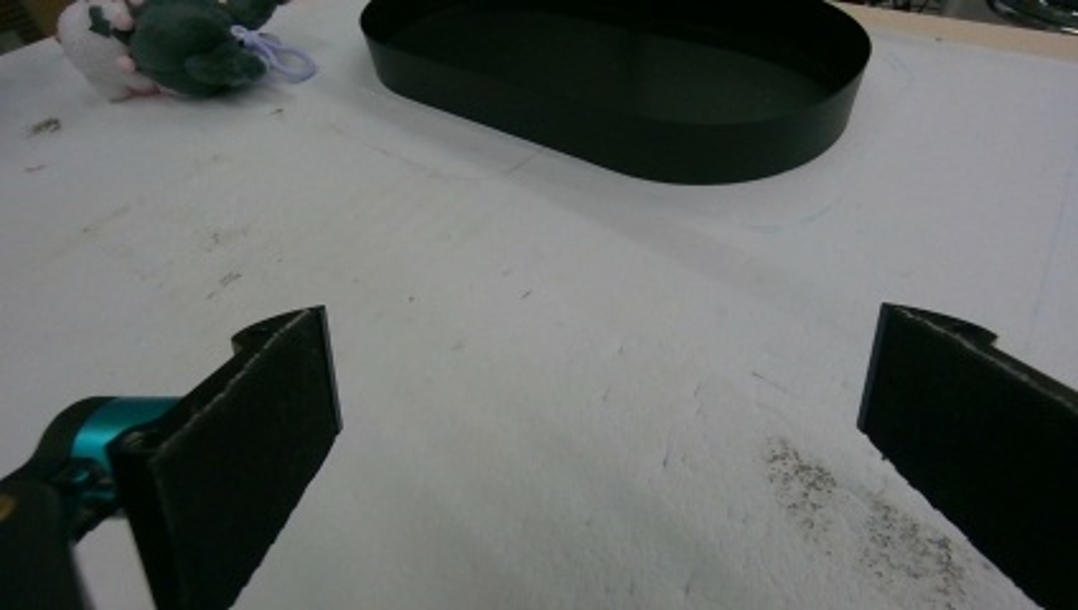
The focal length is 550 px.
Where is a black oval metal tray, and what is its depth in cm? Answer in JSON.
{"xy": [764, 146], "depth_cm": 22.8}
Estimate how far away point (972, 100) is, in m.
0.267
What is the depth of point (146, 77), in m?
0.340
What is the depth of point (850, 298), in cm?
19.2
